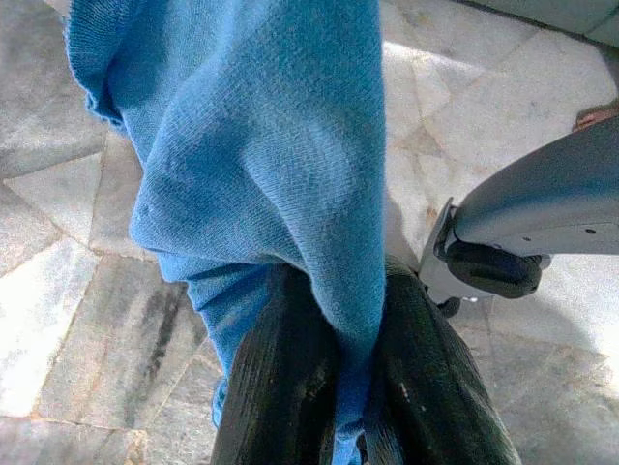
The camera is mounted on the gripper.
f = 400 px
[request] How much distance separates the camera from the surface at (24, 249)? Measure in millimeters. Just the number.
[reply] 650
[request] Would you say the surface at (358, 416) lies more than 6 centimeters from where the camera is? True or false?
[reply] true
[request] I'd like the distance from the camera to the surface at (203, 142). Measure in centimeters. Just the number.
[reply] 6.8
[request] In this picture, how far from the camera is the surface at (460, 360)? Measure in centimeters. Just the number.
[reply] 6.1
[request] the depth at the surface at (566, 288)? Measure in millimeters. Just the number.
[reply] 742
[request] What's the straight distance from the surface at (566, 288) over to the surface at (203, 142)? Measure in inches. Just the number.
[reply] 33.5
